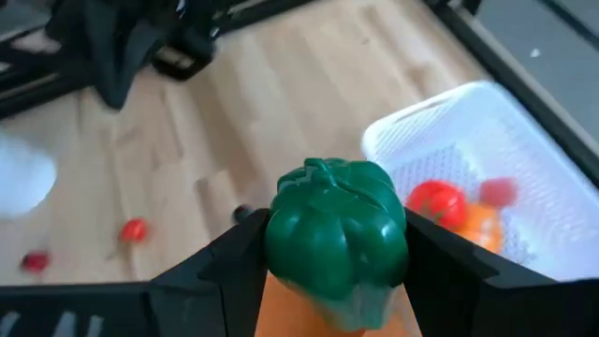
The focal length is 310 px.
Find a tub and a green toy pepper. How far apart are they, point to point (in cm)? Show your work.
Tub: at (487, 149), depth ~ 32.5 cm
Green toy pepper: at (338, 238), depth ~ 7.9 cm
Difference across the image ~ 19.0 cm
Depth difference = 32.5 - 7.9 = 24.6 cm
Total distance = sqrt(difference across the image**2 + depth difference**2) = sqrt(19.0**2 + 24.6**2) = 31.1 cm
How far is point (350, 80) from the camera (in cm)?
41.3
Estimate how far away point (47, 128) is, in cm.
42.2
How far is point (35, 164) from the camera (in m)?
0.364
